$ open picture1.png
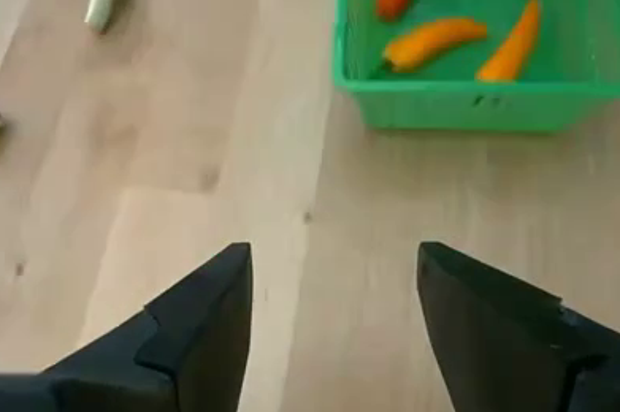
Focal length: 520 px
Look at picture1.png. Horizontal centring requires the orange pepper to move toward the left.
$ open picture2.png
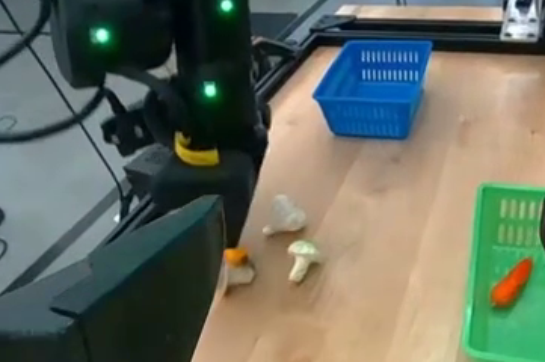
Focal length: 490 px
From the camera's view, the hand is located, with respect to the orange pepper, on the left.
